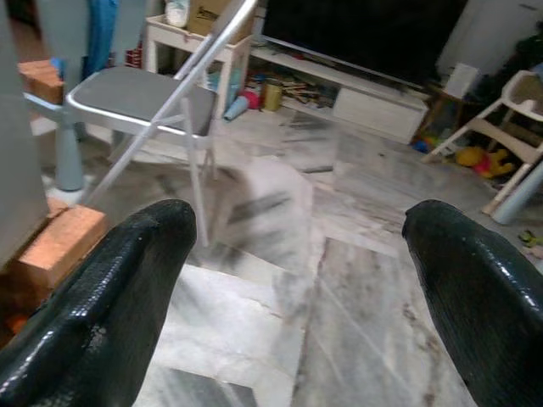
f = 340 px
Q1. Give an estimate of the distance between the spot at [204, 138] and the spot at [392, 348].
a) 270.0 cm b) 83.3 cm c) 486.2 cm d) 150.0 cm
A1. b)

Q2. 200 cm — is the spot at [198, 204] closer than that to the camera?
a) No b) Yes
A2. b)

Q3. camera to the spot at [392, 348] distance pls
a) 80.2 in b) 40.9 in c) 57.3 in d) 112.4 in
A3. b)

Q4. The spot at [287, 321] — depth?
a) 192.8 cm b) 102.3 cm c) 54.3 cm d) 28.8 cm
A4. b)

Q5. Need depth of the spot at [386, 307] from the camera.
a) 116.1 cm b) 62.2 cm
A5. a)

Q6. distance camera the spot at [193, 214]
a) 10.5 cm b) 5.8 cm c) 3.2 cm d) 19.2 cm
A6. a)

